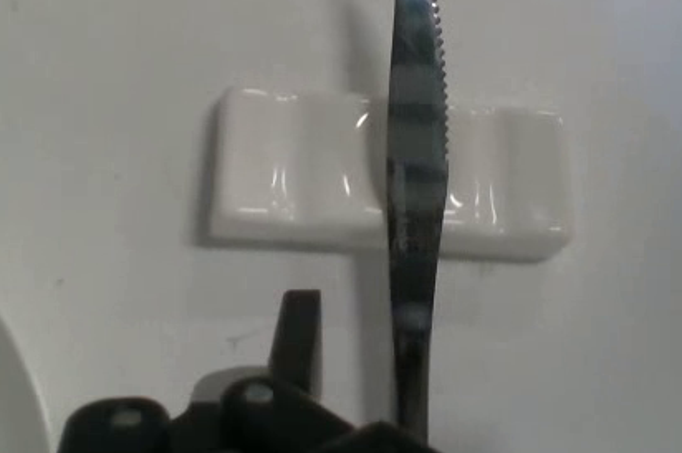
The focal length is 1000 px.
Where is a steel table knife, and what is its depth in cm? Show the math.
Pixel: (416, 114)
Endpoints: (386, 176), (447, 176)
Size in pixels = 447 − 386 = 61 px
Real size ≈ 1.7 cm
Depth = focal length × real size / size in pixels = 1000 × 1.7 / 61 = 27.9 cm
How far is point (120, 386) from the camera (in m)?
0.272
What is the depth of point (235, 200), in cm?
27.1
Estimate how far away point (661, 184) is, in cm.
31.3
